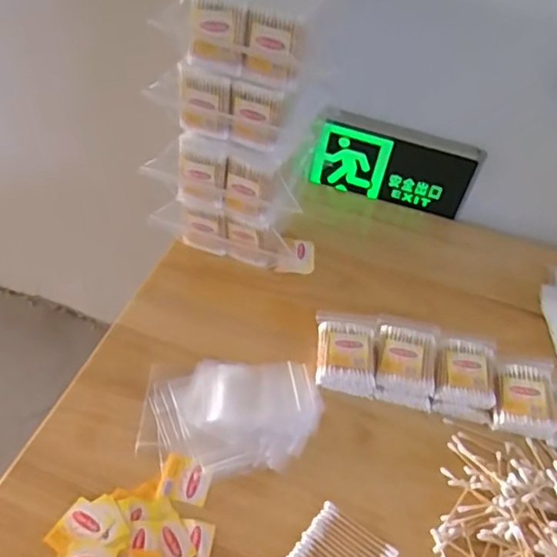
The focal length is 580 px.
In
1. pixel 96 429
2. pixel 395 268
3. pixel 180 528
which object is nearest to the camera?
pixel 180 528

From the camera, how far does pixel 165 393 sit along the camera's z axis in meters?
0.57

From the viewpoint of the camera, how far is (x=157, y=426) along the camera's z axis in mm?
547

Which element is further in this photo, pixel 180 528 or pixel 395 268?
pixel 395 268

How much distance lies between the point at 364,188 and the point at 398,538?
1.550 feet

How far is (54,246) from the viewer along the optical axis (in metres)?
1.83

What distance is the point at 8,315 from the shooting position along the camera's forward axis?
4.046 feet

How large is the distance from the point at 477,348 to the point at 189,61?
0.41 meters

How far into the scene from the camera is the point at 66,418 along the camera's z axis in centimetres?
55.1

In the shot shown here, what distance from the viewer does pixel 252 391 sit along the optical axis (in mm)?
570

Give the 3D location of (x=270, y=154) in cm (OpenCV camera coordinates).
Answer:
(-0.9, -13.2, 61.6)

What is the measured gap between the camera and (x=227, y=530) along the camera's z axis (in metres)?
0.49

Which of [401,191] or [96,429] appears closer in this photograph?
[96,429]

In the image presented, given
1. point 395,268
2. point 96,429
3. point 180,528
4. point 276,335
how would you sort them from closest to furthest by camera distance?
1. point 180,528
2. point 96,429
3. point 276,335
4. point 395,268

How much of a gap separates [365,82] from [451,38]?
4.13 inches

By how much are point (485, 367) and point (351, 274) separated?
201 mm

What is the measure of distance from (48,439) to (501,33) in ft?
2.03

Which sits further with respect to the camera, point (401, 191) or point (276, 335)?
point (401, 191)

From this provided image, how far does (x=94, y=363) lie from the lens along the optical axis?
59.5 cm

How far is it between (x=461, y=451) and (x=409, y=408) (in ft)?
0.20

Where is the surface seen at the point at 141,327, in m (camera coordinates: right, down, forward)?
(-0.149, 0.053, 0.633)

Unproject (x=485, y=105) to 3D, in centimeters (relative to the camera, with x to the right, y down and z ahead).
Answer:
(24.6, -20.5, 68.8)

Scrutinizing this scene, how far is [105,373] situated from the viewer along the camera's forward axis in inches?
23.11
